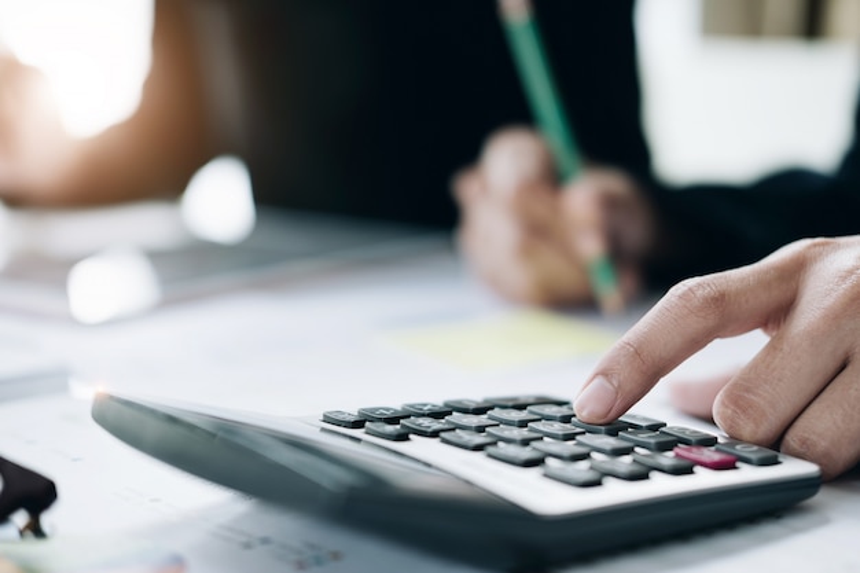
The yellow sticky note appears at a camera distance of 24 inches.
